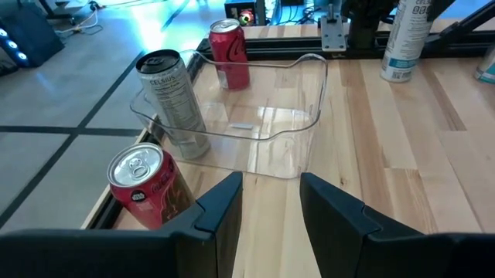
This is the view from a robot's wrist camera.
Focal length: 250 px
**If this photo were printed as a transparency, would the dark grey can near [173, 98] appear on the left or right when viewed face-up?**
left

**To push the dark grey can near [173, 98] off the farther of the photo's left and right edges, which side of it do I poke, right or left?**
left

